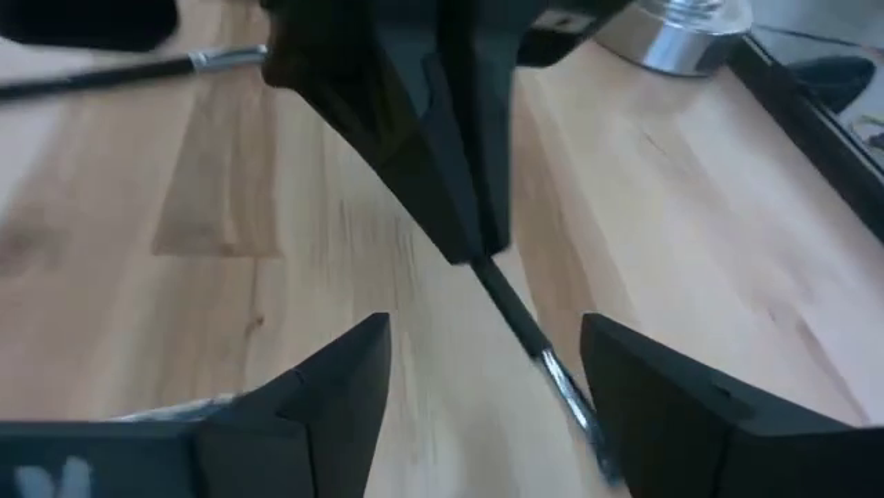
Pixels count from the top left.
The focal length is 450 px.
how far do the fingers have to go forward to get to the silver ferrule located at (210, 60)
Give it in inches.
4.9 inches
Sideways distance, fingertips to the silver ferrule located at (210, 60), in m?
0.117 meters to the left
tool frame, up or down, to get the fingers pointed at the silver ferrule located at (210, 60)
up
